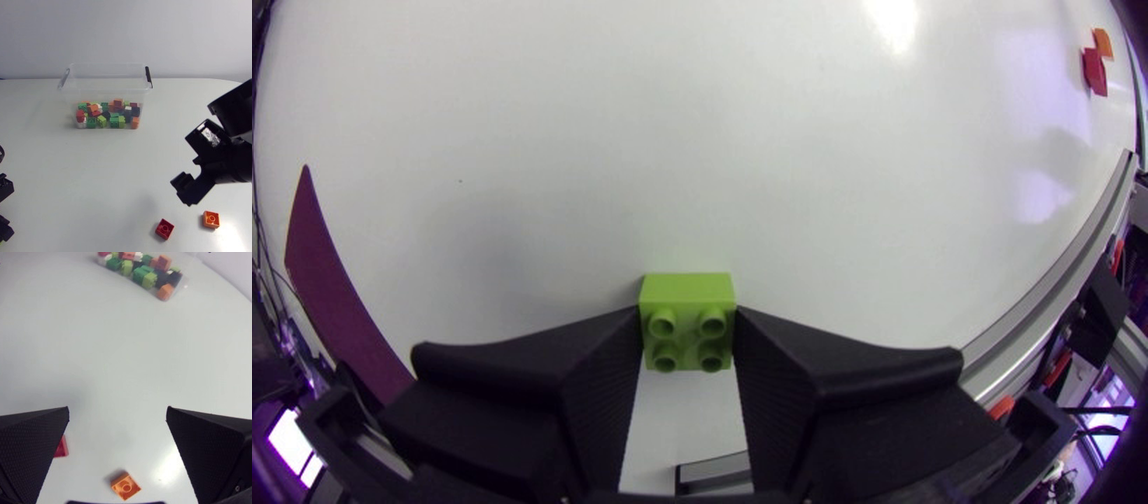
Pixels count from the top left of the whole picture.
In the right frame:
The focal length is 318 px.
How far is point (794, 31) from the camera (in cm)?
8.7
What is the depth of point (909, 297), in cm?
12.0
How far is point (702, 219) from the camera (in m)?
0.109
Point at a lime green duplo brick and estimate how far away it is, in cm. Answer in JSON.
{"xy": [688, 322], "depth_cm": 9.9}
